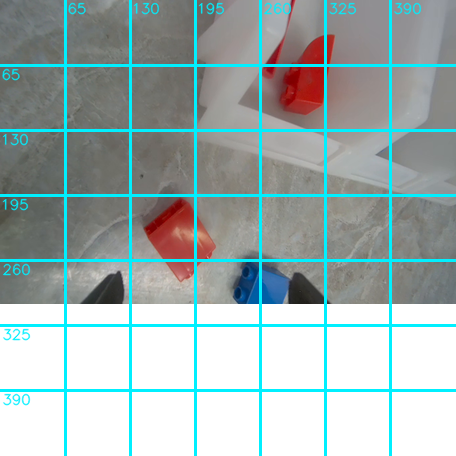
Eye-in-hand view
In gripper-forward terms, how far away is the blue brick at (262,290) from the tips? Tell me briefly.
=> Around 5.1cm forward.
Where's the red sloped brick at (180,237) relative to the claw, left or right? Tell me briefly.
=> Left, I think.
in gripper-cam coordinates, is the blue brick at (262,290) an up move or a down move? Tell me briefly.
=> Move the hand down.
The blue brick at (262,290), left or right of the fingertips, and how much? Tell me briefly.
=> 4.6cm to the right to line up with the blue brick at (262,290).
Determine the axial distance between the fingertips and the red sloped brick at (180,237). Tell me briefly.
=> Roughly 4.5cm ahead of the tips.
